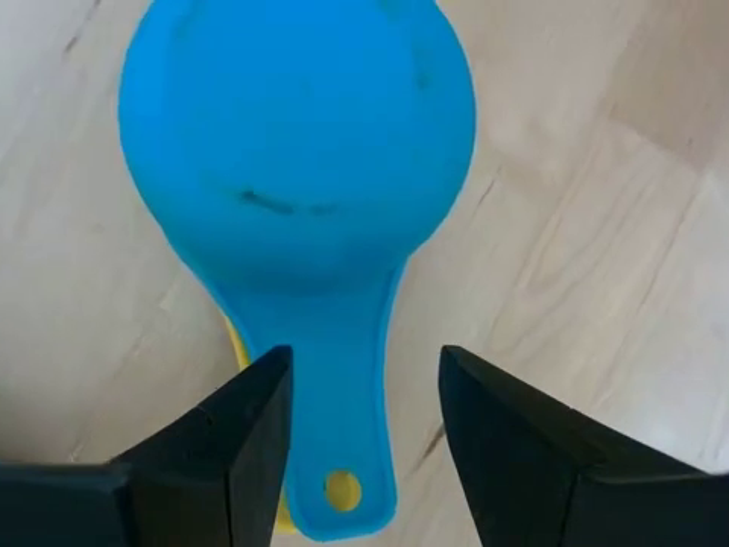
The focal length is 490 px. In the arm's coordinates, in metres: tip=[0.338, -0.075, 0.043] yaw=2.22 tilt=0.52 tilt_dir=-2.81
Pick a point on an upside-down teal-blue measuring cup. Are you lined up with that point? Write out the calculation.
Upside-down teal-blue measuring cup: pixel (295, 145)
Spot straight below the gripper: (347, 362)
Gap right in the picture ≈ -0.018 m
Gap up in the picture ≈ 0.043 m
Picture right, in the arm's axes = (cos(yaw), sin(yaw)) = (cos(2.22), sin(2.22)) = (-0.605, 0.797)
Picture up, in the arm's axes = (-sin(yaw), cos(yaw)) = (-0.797, -0.605)
Move = gap right × picture right + gap up × picture up = -0.018 × (-0.605, 0.797) + 0.043 × (-0.797, -0.605) = (-0.023, -0.040) m
New position = tip + move = (0.338, -0.075) + (-0.023, -0.040) = (0.315, -0.115) m
Distance to move = √((-0.023)² + (-0.040)²) = 0.046 m
Lined up (within 0.02 m)? 0.046 ≥ 0.02, so no
